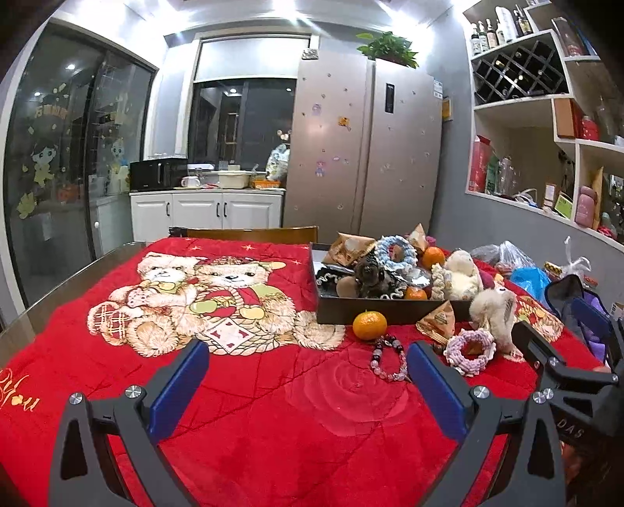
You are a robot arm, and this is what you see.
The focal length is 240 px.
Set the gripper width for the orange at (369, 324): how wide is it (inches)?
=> The orange at (369, 324): about 1.6 in.
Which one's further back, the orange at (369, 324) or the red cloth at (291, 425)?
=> The orange is the farther one.
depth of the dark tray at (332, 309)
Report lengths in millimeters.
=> About 289 mm.
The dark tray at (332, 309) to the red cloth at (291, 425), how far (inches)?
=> The distance is about 6.1 in.
